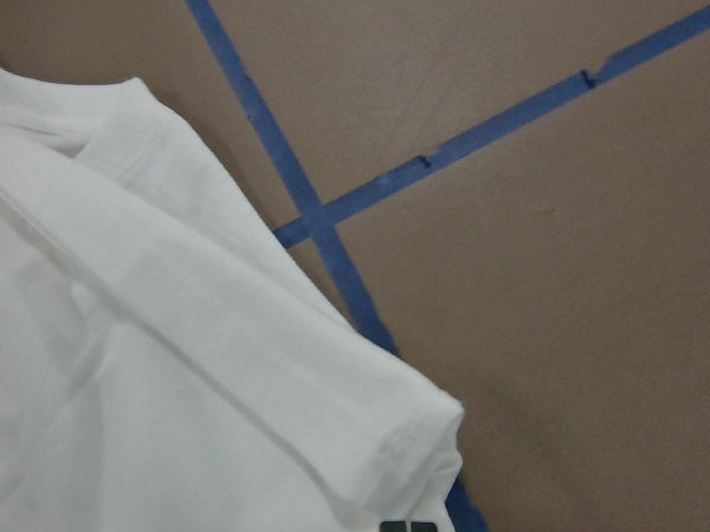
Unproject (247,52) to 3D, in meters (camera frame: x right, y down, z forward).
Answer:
(-0.049, -0.097, 0.249)

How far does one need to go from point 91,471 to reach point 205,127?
0.145 metres

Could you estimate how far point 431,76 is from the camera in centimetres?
23.0

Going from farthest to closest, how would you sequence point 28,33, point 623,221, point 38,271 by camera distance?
point 28,33 → point 38,271 → point 623,221

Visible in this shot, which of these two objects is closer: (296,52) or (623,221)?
(623,221)

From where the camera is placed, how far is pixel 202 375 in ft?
0.686

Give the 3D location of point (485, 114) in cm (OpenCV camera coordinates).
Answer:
(5.3, -6.2, 22.1)

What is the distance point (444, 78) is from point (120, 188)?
0.469 ft

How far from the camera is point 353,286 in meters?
0.205

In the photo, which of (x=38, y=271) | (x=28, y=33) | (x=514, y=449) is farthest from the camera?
(x=28, y=33)

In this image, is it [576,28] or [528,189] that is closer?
[528,189]

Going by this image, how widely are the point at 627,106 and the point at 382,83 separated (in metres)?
0.099

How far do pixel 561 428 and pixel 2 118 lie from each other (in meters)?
0.262

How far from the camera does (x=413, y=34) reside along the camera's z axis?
0.239 m

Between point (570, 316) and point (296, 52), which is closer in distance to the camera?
point (570, 316)

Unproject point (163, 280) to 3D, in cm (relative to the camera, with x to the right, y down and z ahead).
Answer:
(-7.4, 0.6, 21.3)

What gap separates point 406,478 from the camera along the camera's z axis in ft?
0.576

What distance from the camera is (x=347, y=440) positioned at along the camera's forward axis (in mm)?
185

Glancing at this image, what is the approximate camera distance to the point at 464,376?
187 mm

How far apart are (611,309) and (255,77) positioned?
0.175m

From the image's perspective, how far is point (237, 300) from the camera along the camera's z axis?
0.208 metres

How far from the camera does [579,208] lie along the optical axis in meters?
0.202

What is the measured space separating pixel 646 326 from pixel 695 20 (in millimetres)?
135
